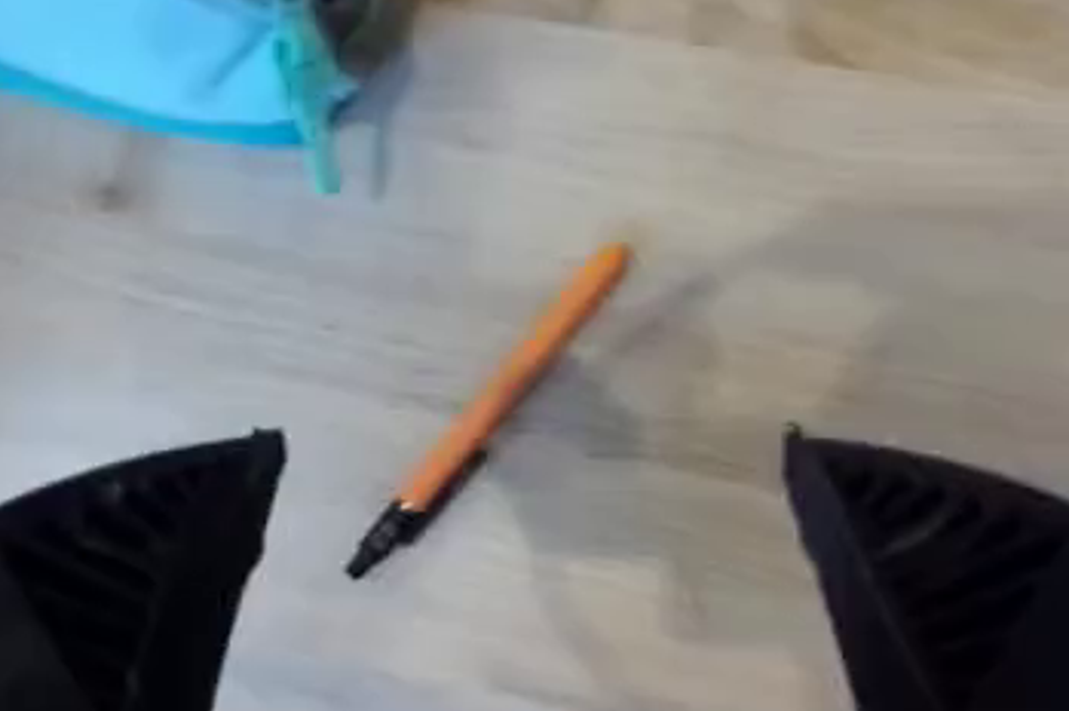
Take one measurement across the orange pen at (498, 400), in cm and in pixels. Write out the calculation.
True span ~ 14.5 cm
Opposite edges: (355, 578), (622, 247)
Apparent span = sqrt((622 - 355)**2 + (578 - 247)**2) = 425 px
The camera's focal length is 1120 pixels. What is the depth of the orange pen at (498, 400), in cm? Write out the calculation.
Distance from the camera = focal length * true span / apparent span = 1120 * 14.5 / 425 = 38.2 cm
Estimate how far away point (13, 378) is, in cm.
41.2
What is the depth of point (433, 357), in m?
0.382
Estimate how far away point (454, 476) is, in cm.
37.8
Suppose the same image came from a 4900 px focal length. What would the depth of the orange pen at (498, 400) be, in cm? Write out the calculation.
Distance from the camera = focal length * true span / apparent span = 4900 * 14.5 / 425 = 167.2 cm
